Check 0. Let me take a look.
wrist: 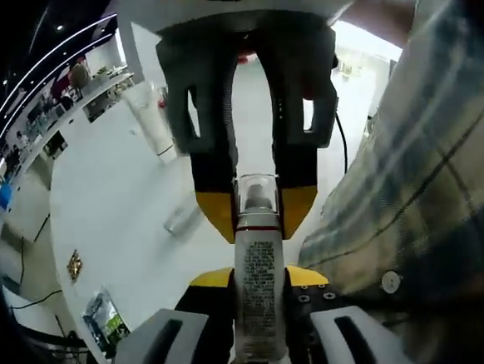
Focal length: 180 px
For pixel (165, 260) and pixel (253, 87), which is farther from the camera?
pixel (253, 87)
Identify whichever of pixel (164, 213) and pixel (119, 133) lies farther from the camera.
pixel (119, 133)
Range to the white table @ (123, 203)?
roughly 308 millimetres
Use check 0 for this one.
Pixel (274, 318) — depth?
roughly 70 millimetres
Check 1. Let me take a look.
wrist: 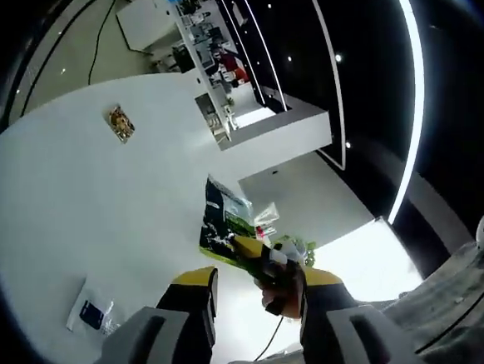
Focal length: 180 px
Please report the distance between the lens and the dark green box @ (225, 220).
roughly 264 millimetres
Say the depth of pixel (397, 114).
roughly 1411 millimetres
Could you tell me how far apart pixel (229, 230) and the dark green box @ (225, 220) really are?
roughly 17 millimetres
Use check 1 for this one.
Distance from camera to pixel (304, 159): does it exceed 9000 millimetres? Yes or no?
no
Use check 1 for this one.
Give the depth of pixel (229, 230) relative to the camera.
roughly 255 millimetres
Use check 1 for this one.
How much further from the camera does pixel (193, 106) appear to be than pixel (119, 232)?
roughly 677 millimetres
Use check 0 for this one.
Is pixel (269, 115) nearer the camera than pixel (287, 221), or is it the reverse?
pixel (287, 221)
